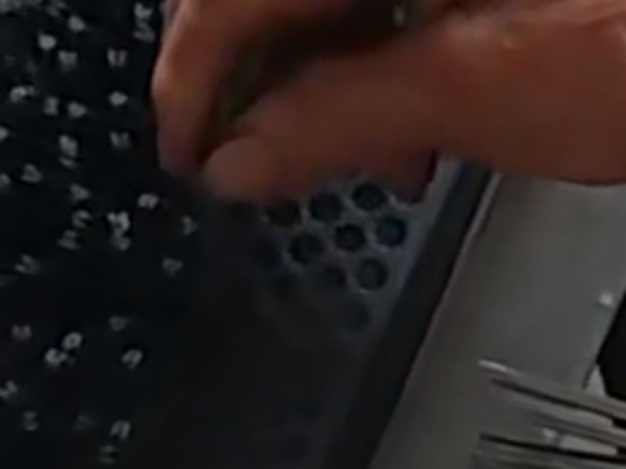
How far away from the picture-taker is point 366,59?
0.976 feet

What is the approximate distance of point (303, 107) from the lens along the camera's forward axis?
0.298 metres

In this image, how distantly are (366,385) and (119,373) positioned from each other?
6.4 cm

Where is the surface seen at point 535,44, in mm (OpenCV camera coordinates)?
(40, -34, 284)

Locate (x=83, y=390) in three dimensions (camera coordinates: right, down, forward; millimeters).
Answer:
(-48, 33, 342)

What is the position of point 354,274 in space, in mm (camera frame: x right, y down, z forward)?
(10, 10, 385)

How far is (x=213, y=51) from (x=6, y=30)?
0.092 metres

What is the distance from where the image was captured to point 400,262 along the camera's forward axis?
38.5cm

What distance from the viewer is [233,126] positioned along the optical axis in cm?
30.2

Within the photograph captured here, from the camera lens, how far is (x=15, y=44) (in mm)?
367

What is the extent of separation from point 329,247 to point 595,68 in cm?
11.6

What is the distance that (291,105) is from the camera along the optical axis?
0.298 metres

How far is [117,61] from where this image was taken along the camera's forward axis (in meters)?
0.364

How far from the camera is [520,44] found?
28.4 centimetres

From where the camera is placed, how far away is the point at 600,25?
28.3cm
